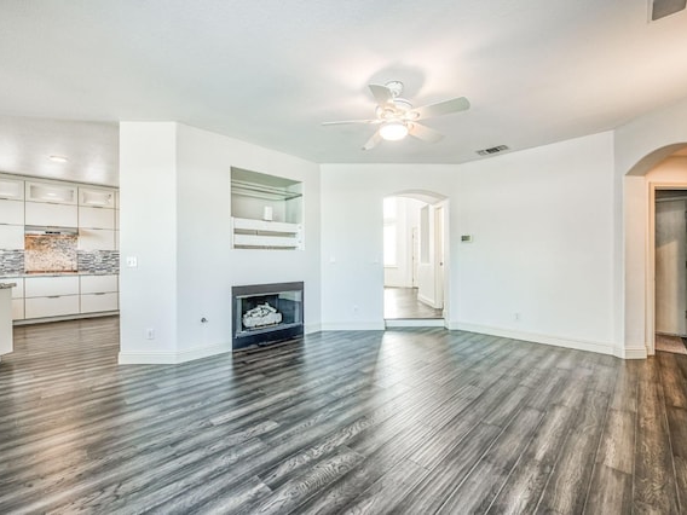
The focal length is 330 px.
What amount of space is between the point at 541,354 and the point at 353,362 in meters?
2.44

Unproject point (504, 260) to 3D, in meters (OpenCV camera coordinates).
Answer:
(2.55, 0.05, 5.16)

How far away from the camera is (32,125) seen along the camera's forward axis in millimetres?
3975

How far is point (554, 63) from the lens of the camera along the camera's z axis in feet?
8.70

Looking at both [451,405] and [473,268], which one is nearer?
[451,405]

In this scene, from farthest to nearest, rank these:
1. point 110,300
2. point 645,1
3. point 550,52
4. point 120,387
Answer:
1. point 110,300
2. point 120,387
3. point 550,52
4. point 645,1

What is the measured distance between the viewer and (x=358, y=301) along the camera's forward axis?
559 centimetres

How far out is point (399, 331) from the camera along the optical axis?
18.0 ft

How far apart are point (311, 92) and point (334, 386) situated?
2.83 m

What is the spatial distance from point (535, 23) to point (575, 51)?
57 cm

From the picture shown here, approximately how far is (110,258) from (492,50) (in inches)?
307

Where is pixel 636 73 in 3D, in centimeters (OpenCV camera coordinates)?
(252, -159, 280)

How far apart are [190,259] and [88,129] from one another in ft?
6.85

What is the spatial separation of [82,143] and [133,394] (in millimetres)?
3678

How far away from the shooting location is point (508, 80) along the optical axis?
115 inches

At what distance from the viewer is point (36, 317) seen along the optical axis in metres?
6.17

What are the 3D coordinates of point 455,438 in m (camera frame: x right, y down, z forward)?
(0.77, 1.25, 2.26)

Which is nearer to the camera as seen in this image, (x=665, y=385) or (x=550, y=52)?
(x=550, y=52)

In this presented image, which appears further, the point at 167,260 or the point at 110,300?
the point at 110,300

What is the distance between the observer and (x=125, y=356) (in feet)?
12.8

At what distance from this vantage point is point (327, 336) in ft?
16.9

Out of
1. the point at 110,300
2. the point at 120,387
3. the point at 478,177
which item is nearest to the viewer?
the point at 120,387

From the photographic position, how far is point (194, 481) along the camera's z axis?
182cm
